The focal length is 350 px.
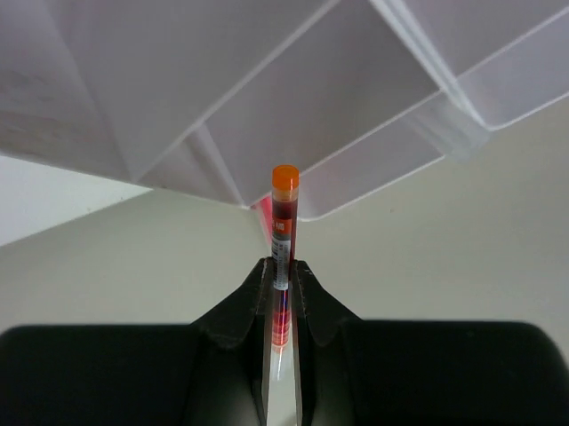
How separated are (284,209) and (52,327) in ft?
0.350

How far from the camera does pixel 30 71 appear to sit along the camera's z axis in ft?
0.335

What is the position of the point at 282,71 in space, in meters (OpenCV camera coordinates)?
(0.000, -0.053, 0.131)

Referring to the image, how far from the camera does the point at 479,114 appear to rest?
0.437 ft

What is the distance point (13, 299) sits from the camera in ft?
1.531

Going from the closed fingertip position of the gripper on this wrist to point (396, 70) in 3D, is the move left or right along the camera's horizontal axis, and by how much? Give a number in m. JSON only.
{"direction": "right", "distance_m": 0.037}

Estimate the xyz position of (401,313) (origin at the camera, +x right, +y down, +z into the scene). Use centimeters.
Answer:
(16.2, 13.8, 47.1)

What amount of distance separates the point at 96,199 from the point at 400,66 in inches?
16.81

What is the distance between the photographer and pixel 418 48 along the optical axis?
99 mm

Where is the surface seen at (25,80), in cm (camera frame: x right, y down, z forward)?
(-7.5, -3.8, 10.1)

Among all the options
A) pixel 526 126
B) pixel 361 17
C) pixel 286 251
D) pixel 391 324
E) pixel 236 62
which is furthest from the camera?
pixel 526 126

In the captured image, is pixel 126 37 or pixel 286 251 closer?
pixel 126 37

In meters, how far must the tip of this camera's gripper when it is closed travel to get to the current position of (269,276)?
0.023

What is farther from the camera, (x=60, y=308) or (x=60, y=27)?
(x=60, y=308)

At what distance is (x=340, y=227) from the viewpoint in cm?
50.4

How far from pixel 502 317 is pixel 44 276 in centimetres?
57.8

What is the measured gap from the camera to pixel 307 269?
0.121 metres

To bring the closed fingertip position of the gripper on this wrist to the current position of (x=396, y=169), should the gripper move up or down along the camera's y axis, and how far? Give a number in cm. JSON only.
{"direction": "up", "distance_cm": 4.0}

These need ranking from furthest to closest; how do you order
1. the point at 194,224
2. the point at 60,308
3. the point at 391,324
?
the point at 194,224 > the point at 60,308 > the point at 391,324

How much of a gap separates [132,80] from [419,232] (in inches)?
14.35

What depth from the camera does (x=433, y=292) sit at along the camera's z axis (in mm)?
416

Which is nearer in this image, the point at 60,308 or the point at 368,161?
the point at 368,161

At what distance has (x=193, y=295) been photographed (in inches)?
22.54

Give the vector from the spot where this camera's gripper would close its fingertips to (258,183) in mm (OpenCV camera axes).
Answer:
(-10, -33, 4)

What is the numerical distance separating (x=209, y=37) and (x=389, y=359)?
0.085 metres

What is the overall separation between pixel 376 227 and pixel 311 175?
11.25 inches

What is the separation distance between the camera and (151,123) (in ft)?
0.346
